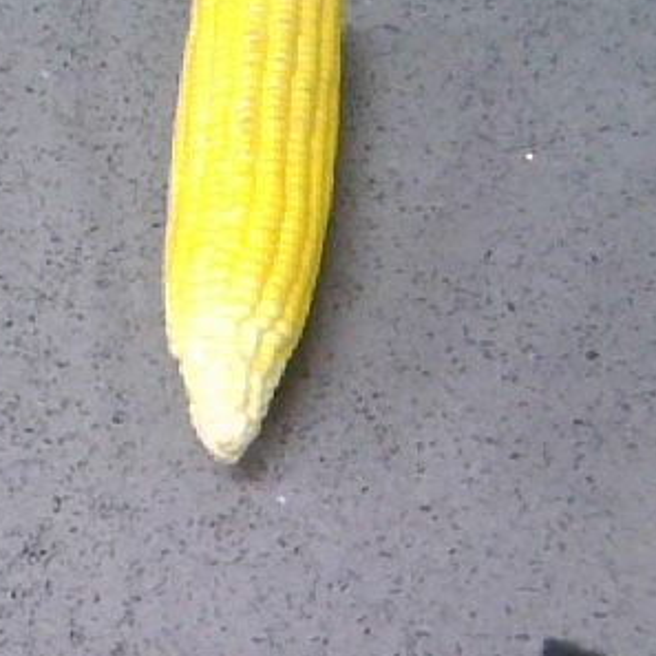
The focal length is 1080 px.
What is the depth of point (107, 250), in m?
0.34
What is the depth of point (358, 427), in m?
0.30
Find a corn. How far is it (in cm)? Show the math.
Pixel: (255, 182)
Opposite edges: (169, 205), (330, 218)
Span in the image = √((330 - 169)² + (218 - 205)²) = 162 px
True span ≈ 4.5 cm
Depth = focal length × true span / span in the image = 1080 × 4.5 / 162 = 30.0 cm
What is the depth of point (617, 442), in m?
0.30
